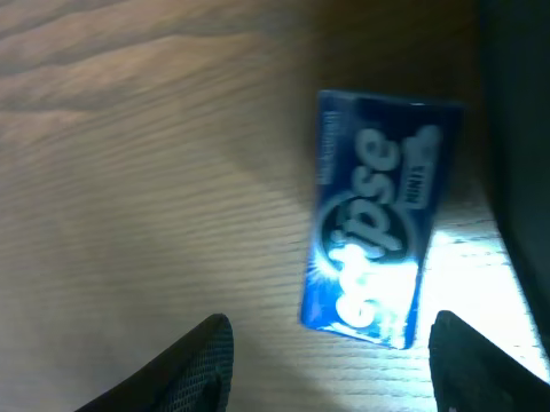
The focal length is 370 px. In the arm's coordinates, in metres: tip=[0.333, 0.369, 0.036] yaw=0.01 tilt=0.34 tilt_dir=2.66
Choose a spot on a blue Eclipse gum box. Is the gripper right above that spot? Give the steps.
Blue Eclipse gum box: pixel (387, 135)
Spot straight below the gripper: (350, 300)
Gap right in the image ≈ 0.009 m
Gap up in the image ≈ 0.050 m
Image right, in the arm's axes = (cos(yaw), sin(yaw)) = (cos(0.01), sin(0.01)) = (1.000, 0.010)
Image up, in the arm's axes = (-sin(yaw), cos(yaw)) = (-0.010, 1.000)
Move = gap right × image right + gap up × image up = 0.009 × (1.000, 0.010) + 0.050 × (-0.010, 1.000) = (0.008, 0.050) m
Target = tip + move = (0.333, 0.369) + (0.008, 0.050) = (0.341, 0.419) m
Length of the move = √(0.008² + 0.050²) = 0.051 m
Lined up (within 0.02 m)? 0.051 ≥ 0.02, so no
